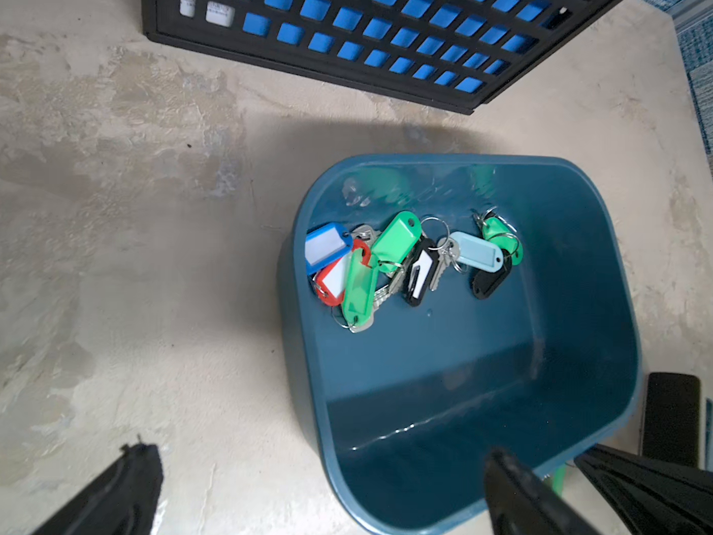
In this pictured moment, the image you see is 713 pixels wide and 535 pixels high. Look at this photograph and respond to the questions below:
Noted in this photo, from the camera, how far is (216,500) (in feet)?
0.55

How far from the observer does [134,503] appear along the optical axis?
73mm

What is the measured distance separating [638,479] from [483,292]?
142mm

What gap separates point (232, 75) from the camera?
20.6 centimetres

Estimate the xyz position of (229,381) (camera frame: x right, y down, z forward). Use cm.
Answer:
(-7.0, 5.8, 17.8)

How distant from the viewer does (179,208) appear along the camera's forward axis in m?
0.18

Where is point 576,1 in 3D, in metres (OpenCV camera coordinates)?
(0.125, -0.144, 0.211)

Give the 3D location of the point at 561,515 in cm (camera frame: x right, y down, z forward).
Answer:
(4.3, 4.9, 7.7)

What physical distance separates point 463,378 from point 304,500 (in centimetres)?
13.4

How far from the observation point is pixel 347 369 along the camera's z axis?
0.21 meters

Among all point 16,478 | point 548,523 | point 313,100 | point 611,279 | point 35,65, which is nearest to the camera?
point 548,523

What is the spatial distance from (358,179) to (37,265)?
0.16m

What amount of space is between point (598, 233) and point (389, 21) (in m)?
0.20

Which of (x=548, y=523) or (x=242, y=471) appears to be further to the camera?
(x=242, y=471)

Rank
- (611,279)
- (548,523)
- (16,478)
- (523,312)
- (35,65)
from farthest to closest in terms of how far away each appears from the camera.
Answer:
(523,312) → (611,279) → (35,65) → (16,478) → (548,523)

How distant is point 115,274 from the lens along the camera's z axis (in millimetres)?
159

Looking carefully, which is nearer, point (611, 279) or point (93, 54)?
point (93, 54)

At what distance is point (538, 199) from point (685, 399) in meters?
0.24

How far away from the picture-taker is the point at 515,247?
11.59 inches

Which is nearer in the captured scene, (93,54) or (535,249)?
(93,54)

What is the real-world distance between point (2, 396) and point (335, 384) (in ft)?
0.52

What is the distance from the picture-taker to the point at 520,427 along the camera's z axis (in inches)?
9.17

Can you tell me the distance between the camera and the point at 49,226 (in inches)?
5.85
